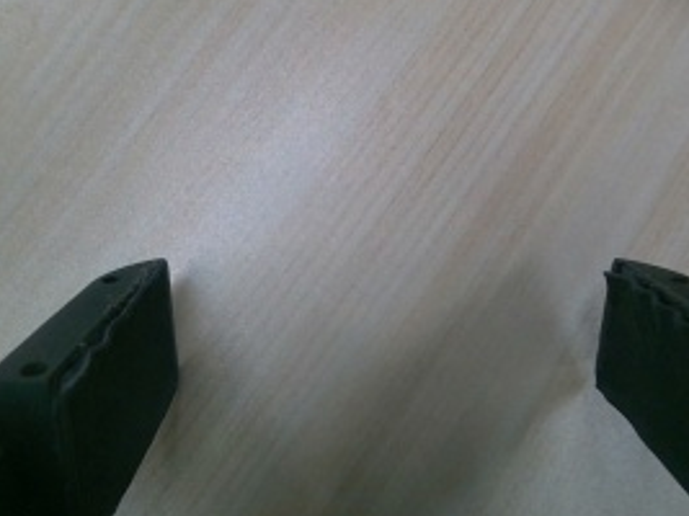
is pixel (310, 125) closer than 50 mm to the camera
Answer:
no
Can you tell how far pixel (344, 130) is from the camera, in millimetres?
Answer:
around 114 mm
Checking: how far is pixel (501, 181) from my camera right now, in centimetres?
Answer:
around 11.5 cm
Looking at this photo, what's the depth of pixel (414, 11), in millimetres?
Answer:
around 120 mm
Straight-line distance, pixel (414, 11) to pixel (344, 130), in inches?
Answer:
around 1.2 in
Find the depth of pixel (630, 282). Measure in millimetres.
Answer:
around 85 mm
